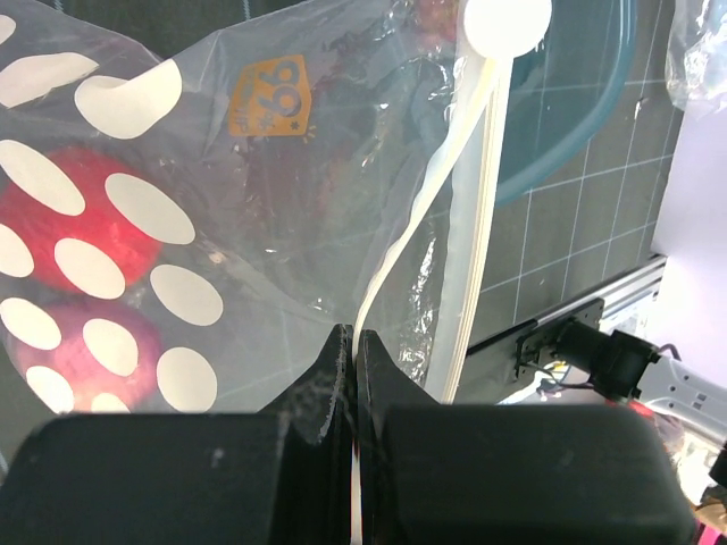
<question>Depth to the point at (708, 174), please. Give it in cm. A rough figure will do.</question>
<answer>Approx. 71 cm.</answer>
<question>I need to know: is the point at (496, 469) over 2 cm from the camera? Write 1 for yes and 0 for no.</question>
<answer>1</answer>
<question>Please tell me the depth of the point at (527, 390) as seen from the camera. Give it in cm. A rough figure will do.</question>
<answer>Approx. 67 cm.</answer>
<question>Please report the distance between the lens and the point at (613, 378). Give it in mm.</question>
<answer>Approx. 560 mm.</answer>
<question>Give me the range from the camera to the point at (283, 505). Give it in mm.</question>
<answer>Approx. 36 mm.</answer>
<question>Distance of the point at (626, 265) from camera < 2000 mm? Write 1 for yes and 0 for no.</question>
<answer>1</answer>
